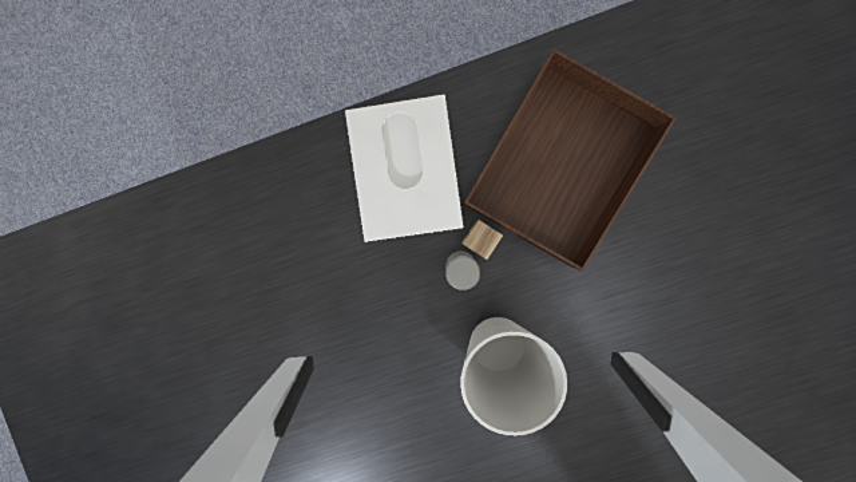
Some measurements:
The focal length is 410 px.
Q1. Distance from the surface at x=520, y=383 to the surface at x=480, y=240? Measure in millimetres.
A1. 155 mm.

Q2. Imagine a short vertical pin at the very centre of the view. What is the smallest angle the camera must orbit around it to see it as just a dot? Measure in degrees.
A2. 4 deg.

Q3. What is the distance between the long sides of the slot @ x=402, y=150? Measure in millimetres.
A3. 34 mm.

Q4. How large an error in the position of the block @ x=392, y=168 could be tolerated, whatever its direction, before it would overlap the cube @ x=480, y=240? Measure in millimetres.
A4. 10 mm.

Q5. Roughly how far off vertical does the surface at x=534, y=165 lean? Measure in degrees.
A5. 90 deg.

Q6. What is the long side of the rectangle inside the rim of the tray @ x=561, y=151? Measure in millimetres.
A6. 172 mm.

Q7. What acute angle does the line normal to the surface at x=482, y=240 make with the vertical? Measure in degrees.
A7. 0 deg.

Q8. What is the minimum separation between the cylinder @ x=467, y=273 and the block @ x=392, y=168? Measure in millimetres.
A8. 27 mm.

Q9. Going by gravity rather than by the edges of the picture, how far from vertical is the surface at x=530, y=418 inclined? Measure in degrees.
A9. 7 deg.

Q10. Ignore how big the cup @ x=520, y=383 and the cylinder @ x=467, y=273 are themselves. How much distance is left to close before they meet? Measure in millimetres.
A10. 43 mm.

